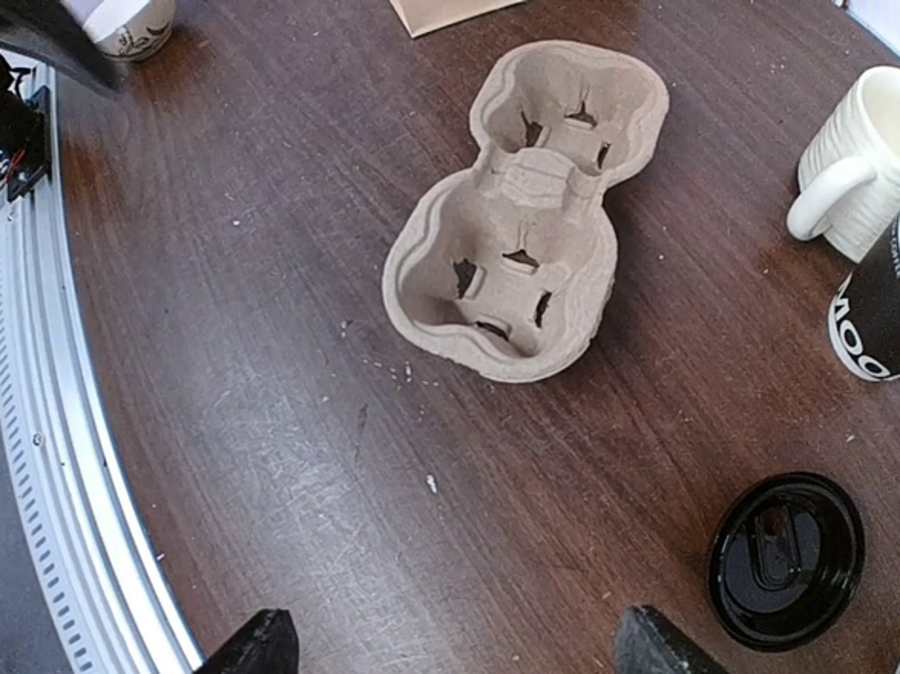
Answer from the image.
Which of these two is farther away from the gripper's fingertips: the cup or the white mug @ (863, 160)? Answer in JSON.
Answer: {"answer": "white mug"}
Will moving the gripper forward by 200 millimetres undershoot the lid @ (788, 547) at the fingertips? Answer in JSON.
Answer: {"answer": false}
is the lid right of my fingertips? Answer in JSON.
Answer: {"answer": true}
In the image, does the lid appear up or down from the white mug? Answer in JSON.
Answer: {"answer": "down"}
